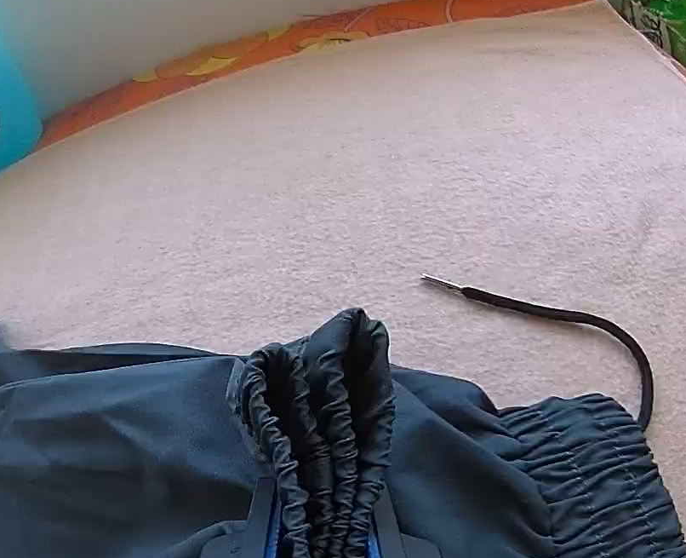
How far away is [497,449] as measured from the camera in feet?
0.515

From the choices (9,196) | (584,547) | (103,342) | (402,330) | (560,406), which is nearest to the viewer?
(584,547)

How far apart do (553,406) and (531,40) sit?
326mm

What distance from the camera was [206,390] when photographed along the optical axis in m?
0.181

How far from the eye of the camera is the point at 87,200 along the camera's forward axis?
34.2 cm

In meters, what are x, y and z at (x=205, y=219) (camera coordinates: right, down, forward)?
(-0.080, -0.036, 0.300)

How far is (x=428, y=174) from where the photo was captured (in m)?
0.289

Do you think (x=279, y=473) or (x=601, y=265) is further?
(x=601, y=265)

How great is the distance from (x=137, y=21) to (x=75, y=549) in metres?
0.443

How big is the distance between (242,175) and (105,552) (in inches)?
9.02

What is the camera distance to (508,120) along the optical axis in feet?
1.019

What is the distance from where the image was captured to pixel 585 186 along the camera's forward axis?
10.43 inches

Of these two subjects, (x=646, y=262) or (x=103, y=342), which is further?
(x=103, y=342)

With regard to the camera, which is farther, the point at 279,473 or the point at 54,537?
the point at 54,537

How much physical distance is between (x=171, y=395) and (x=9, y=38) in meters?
0.431

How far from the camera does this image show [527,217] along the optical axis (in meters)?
0.257

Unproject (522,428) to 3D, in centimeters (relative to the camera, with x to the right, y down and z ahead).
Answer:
(6.0, 4.7, 16.1)

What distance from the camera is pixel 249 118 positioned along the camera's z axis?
1.176 ft

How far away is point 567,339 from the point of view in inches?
8.27

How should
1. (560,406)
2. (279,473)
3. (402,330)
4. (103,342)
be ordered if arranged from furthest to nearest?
(103,342)
(402,330)
(560,406)
(279,473)

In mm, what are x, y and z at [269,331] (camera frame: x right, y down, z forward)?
(-34, 24, 239)

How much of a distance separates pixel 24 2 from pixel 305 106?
296 millimetres

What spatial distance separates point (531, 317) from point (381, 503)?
0.475ft
